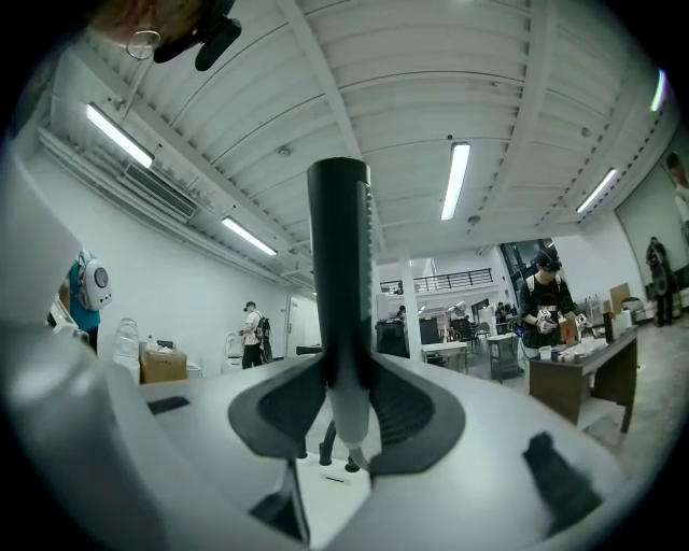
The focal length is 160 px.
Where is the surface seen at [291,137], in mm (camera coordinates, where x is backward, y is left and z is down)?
(-1352, 596, -1450)

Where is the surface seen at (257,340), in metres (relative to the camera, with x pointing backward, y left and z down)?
(-2.719, 1.696, 1.221)

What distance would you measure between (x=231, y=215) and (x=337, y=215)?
3.235 meters

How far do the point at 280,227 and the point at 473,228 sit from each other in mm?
3855

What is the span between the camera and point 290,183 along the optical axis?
1.955 meters

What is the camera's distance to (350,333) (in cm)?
8.5

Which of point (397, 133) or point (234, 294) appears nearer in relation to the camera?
point (397, 133)

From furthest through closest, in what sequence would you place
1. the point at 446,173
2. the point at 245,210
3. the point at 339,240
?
the point at 245,210 > the point at 446,173 > the point at 339,240

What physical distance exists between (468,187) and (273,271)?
4908mm

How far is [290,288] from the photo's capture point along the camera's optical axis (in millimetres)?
5446

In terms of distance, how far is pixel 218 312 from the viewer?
2.944m

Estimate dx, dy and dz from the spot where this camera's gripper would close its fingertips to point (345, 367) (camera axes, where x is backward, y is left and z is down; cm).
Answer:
(1.8, -0.5, 0.1)

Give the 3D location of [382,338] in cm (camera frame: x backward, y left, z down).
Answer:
(-269.4, -59.8, 109.0)

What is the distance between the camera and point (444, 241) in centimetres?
316.6

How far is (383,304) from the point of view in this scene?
15.796ft

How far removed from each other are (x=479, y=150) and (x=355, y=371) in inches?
101.45

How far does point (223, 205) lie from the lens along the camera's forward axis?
84.16 inches

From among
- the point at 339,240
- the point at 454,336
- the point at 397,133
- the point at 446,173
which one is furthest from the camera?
the point at 454,336

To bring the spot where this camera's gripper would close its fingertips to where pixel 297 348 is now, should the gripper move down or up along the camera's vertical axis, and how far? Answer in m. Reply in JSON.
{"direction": "down", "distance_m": 1.310}

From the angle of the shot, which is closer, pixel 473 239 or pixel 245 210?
pixel 245 210

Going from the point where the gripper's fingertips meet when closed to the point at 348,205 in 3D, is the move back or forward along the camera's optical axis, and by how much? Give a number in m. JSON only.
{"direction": "back", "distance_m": 0.030}

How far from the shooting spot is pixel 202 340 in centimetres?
248.3

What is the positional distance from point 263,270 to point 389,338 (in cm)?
338.2

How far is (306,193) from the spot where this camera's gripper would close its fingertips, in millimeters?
2455

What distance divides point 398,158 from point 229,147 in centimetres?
196.9

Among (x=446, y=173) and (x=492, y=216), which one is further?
(x=492, y=216)

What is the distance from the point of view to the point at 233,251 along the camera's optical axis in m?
3.432
